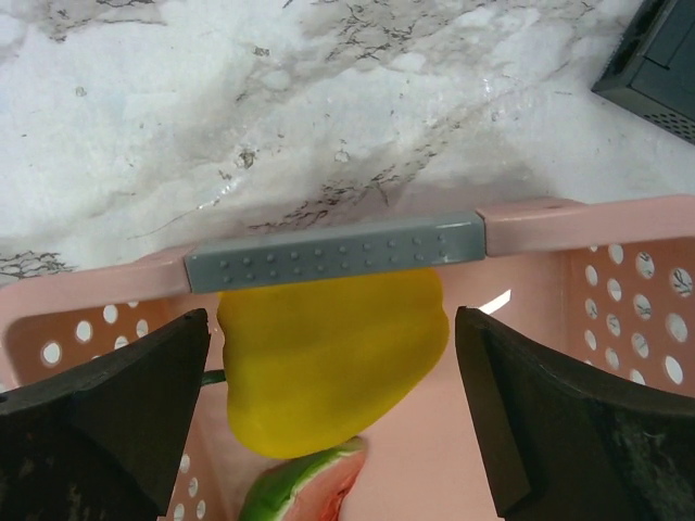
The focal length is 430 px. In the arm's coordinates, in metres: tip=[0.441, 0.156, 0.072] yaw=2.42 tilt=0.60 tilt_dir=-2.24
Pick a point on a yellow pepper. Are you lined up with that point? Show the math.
Yellow pepper: pixel (324, 355)
Where the gripper would land if lowered straight down: (334, 319)
Gap right in the picture ≈ -0.003 m
Gap up in the picture ≈ -0.008 m
Picture right, in the arm's axes = (cos(yaw), sin(yaw)) = (cos(2.42), sin(2.42)) = (-0.751, 0.661)
Picture up, in the arm's axes = (-sin(yaw), cos(yaw)) = (-0.661, -0.751)
Move = gap right × picture right + gap up × picture up = -0.003 × (-0.751, 0.661) + (-0.008) × (-0.661, -0.751) = (0.008, 0.004) m
New position = tip + move = (0.441, 0.156) + (0.008, 0.004) = (0.449, 0.160) m
Distance to move = √(0.008² + 0.004²) = 0.009 m
Lined up (within 0.02 m)? 0.009 < 0.02, so yes
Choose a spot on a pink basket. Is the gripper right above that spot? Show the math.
Pink basket: pixel (592, 281)
Where the gripper would land if lowered straight down: (334, 319)
Gap right in the picture ≈ 0.104 m
Gap up in the picture ≈ 0.003 m
Picture right, in the arm's axes = (cos(yaw), sin(yaw)) = (cos(2.42), sin(2.42)) = (-0.751, 0.661)
Picture up, in the arm's axes = (-sin(yaw), cos(yaw)) = (-0.661, -0.751)
Move = gap right × picture right + gap up × picture up = 0.104 × (-0.751, 0.661) + 0.003 × (-0.661, -0.751) = (-0.080, 0.066) m
New position = tip + move = (0.441, 0.156) + (-0.080, 0.066) = (0.361, 0.222) m
Distance to move = √((-0.080)² + 0.066²) = 0.104 m
Lined up (within 0.02 m)? 0.104 ≥ 0.02, so no
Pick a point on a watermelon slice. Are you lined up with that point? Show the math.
Watermelon slice: pixel (305, 488)
Where the gripper would land if lowered straight down: (334, 319)
Gap right in the picture ≈ -0.019 m
Gap up in the picture ≈ -0.102 m
Picture right, in the arm's axes = (cos(yaw), sin(yaw)) = (cos(2.42), sin(2.42)) = (-0.751, 0.661)
Picture up, in the arm's axes = (-sin(yaw), cos(yaw)) = (-0.661, -0.751)
Move = gap right × picture right + gap up × picture up = -0.019 × (-0.751, 0.661) + (-0.102) × (-0.661, -0.751) = (0.082, 0.064) m
New position = tip + move = (0.441, 0.156) + (0.082, 0.064) = (0.523, 0.220) m
Distance to move = √(0.082² + 0.064²) = 0.104 m
Lined up (within 0.02 m)? 0.104 ≥ 0.02, so no
